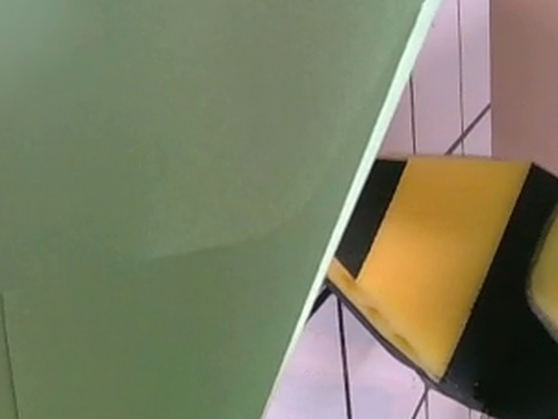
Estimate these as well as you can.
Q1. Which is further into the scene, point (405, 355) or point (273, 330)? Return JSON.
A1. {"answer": "point (405, 355)"}

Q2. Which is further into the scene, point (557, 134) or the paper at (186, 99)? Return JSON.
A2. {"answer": "point (557, 134)"}

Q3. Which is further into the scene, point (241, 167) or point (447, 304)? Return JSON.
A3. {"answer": "point (447, 304)"}

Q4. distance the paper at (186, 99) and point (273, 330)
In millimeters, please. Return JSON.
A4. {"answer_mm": 30}

